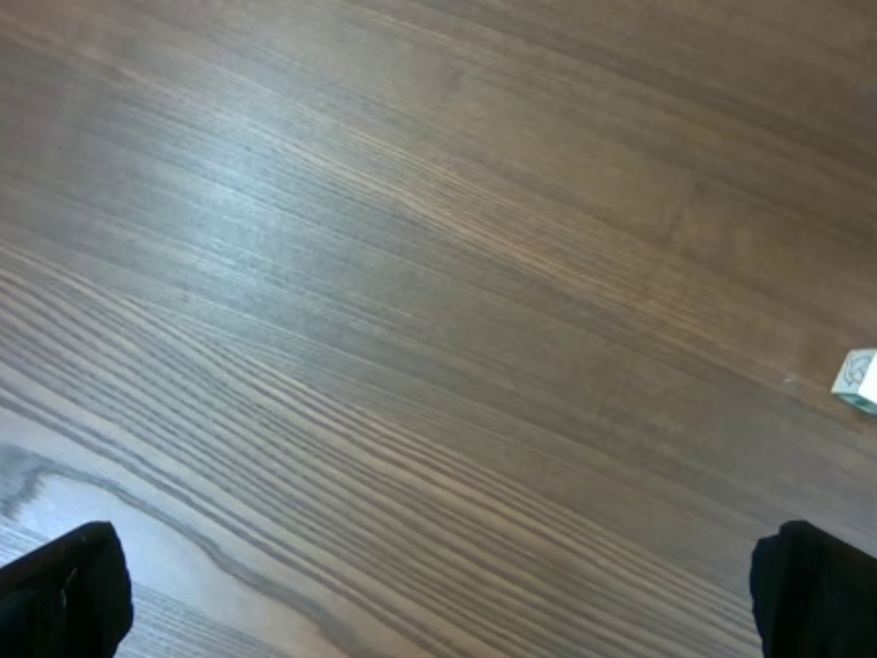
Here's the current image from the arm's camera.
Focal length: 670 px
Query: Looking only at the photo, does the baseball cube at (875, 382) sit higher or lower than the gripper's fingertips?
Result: higher
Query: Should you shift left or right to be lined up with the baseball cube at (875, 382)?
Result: right
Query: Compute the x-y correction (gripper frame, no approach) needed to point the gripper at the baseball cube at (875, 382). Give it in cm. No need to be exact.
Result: 25 centimeters to the right, then 13 centimeters down
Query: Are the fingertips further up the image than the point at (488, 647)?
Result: yes
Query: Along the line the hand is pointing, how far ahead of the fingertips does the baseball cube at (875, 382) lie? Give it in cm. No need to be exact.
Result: 26 centimeters
